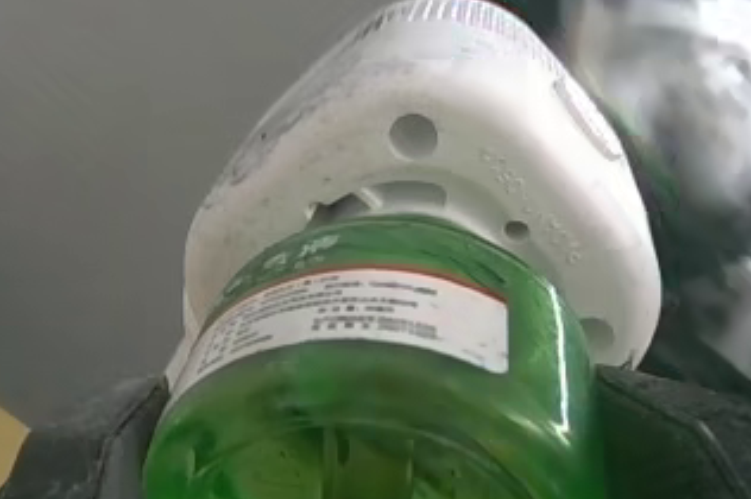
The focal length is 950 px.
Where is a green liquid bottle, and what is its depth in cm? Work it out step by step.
Pixel: (376, 497)
Edge pixels: (145, 485), (596, 436)
Size in pixels = √((596 − 145)² + (485 − 436)²) = 454 px
Physical size ≈ 4.2 cm
Depth = focal length × physical size ÷ size in pixels = 950 × 4.2 ÷ 454 = 8.8 cm
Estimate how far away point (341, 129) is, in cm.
11.3
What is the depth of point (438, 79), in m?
0.11
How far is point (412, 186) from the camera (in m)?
0.12
